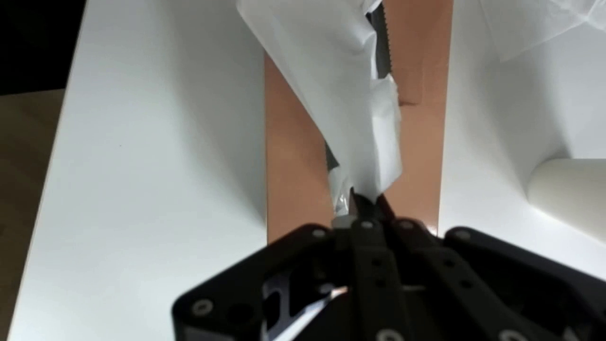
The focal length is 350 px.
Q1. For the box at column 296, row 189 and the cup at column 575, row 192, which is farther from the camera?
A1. The cup

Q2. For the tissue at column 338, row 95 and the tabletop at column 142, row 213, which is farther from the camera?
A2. The tabletop

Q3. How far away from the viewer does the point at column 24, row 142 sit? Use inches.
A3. 42.1in

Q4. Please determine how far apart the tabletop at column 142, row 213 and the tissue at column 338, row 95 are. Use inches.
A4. 10.7in

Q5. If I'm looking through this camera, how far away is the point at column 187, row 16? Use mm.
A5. 321mm

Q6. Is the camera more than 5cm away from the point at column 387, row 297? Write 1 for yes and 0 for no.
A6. 1

